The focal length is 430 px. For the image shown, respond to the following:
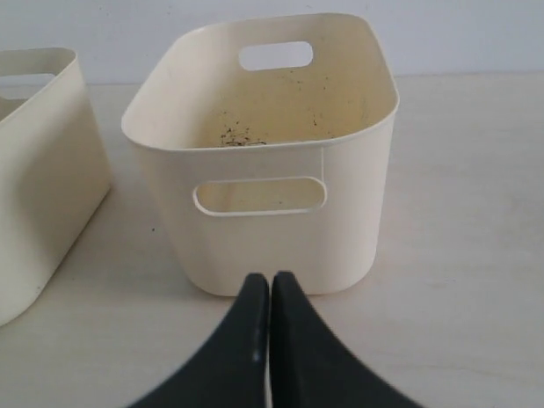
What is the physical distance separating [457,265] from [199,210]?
0.210 metres

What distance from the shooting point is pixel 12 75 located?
0.447 meters

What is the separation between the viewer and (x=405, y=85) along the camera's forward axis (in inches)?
24.15

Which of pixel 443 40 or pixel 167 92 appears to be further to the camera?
pixel 443 40

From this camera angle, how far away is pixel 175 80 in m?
0.373

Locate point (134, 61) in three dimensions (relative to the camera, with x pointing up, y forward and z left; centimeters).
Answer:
(22.4, 68.0, 21.6)

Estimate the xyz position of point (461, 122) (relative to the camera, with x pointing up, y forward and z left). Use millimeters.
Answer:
(97, 515, -226)

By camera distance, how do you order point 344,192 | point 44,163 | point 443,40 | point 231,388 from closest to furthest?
point 231,388 < point 344,192 < point 44,163 < point 443,40

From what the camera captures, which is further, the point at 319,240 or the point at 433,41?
the point at 433,41

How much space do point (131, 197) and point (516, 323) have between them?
14.44 inches

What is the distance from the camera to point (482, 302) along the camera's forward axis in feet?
1.036

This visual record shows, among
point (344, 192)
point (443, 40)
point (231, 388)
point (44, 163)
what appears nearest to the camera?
point (231, 388)

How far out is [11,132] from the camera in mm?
308

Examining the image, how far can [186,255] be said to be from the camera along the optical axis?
1.016ft

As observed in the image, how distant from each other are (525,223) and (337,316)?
0.188 metres

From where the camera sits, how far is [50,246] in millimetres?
368

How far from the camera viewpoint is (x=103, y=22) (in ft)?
2.114

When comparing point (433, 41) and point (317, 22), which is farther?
point (433, 41)

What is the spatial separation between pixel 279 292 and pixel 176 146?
298 mm

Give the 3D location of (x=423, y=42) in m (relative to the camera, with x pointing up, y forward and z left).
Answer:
(0.223, 0.594, -0.208)

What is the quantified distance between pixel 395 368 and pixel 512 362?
0.072 metres

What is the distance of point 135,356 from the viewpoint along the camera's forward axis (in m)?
0.312

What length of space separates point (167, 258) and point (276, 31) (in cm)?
23.5
